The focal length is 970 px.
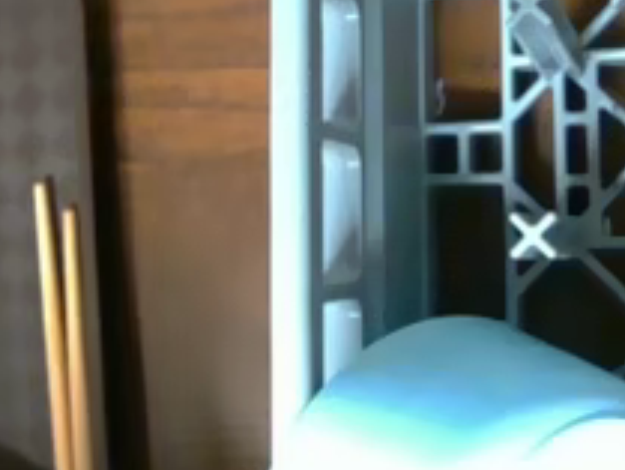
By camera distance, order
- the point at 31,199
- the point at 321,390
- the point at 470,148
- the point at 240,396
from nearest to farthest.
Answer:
the point at 321,390
the point at 470,148
the point at 240,396
the point at 31,199

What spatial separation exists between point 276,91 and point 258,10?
0.121 meters

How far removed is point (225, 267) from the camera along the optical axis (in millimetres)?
341

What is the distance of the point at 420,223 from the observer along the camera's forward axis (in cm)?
29.6

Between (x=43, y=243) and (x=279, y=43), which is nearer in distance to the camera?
(x=279, y=43)

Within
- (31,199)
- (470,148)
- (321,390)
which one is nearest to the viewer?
(321,390)

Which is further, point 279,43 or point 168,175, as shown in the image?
point 168,175

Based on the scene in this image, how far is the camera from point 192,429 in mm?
344

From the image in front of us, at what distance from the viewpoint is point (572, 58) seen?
0.868ft

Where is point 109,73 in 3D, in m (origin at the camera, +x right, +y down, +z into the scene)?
(-0.075, -0.060, 0.359)

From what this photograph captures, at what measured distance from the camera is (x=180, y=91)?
348 mm

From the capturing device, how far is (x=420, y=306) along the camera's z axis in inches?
11.65

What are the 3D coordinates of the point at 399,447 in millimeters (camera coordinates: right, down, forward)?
(18, 44, 204)

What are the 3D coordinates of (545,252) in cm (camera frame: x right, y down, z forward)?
(6.9, 0.5, 28.3)

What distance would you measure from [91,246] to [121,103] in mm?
53

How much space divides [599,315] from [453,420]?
0.102 m

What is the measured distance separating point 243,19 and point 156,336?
116 millimetres

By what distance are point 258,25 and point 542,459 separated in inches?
7.68

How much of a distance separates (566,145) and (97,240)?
172mm

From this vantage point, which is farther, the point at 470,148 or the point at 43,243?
the point at 43,243

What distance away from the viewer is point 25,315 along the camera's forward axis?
0.367 metres

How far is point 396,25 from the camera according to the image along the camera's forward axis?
28.2 centimetres

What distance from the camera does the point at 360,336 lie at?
0.255 meters
